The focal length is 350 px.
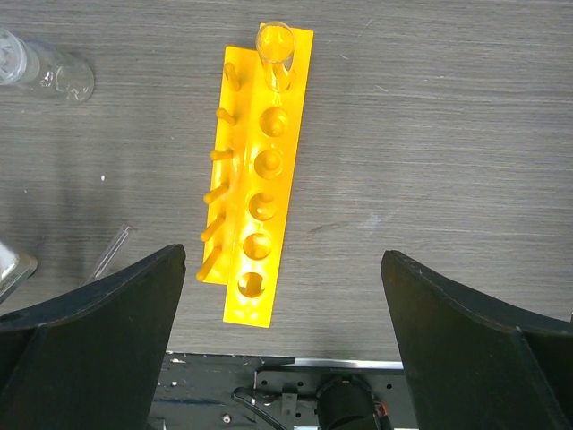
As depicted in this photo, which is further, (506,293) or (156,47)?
(506,293)

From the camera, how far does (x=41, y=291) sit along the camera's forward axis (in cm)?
37.0

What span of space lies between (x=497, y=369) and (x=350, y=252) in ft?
0.996

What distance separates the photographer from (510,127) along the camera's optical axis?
0.350 meters

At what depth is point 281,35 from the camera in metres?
0.225

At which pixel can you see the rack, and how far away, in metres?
(260, 179), 0.261 metres

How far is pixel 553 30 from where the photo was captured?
334 mm

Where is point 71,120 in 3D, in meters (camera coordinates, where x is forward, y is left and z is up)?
(0.339, 0.212, 0.092)

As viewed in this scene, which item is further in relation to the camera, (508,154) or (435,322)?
(508,154)

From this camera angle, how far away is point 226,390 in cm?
39.6

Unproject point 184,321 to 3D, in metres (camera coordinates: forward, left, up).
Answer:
(0.380, 0.112, -0.116)

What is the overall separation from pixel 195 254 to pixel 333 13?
0.894 ft

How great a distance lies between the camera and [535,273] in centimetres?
37.9

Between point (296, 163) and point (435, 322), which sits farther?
point (296, 163)

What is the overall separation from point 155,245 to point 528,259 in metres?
0.399

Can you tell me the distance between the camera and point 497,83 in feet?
1.122

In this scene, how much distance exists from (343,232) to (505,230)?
0.174 m

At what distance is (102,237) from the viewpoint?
0.361m
